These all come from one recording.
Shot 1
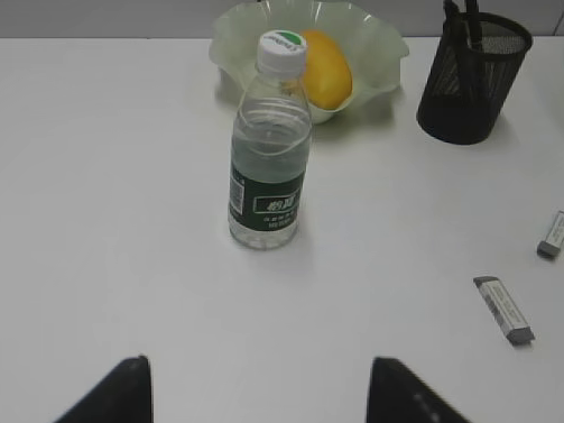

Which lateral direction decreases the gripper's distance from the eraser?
right

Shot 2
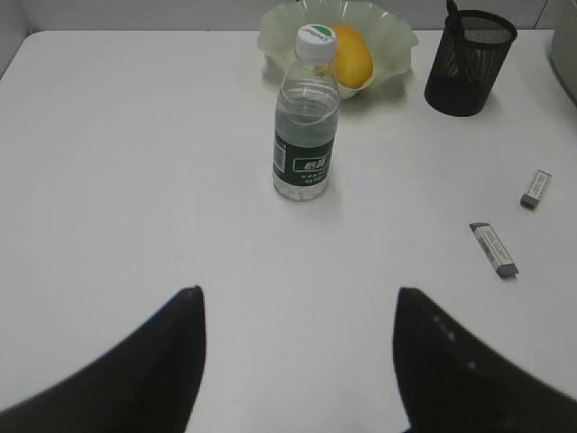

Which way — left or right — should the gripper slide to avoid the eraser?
left

